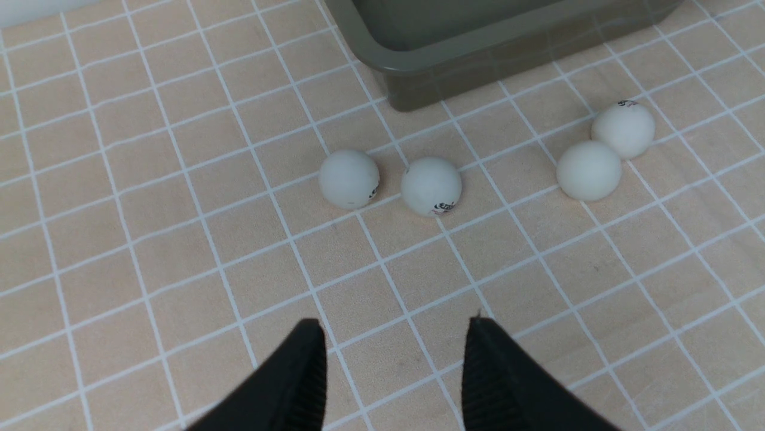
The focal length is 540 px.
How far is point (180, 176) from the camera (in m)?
0.376
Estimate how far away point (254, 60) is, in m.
0.421
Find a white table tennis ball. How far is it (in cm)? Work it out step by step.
Position in the image: (431, 181)
Endpoints: (401, 186), (461, 186)
Apparent size = 461 − 401 = 60 px
True size ≈ 3.8 cm
Depth = focal length × true size / apparent size = 540 × 3.8 / 60 = 34.2 cm
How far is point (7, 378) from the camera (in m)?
0.316
